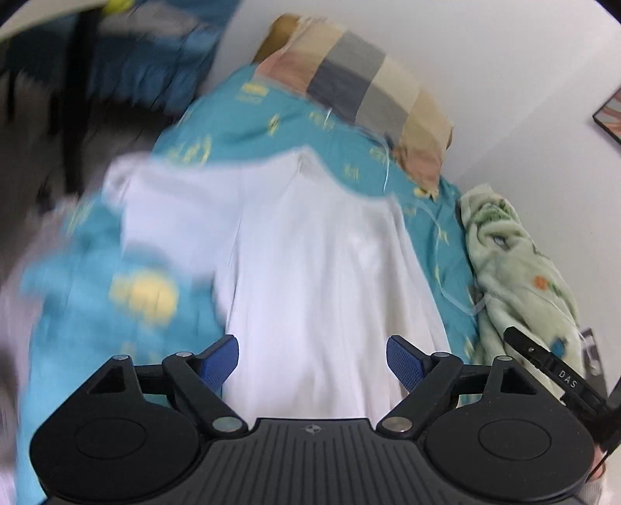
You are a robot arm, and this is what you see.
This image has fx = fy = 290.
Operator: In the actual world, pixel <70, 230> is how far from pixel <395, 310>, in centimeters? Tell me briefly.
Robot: The 3D distance between pixel <70, 230> and pixel <395, 310> comes to 41.6 centimeters.
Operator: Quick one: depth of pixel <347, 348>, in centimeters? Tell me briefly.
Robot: Pixel <347, 348> sits 31.2 centimeters from the camera.
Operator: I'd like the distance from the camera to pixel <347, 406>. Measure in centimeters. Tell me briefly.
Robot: Pixel <347, 406> appears at a camera distance of 27.0 centimeters.
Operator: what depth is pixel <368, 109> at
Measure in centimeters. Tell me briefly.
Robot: The estimated depth of pixel <368, 109> from the camera is 77.9 centimeters.
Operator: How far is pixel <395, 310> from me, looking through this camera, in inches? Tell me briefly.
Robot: The distance from the camera to pixel <395, 310> is 15.3 inches.
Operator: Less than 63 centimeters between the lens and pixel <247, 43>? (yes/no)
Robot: No
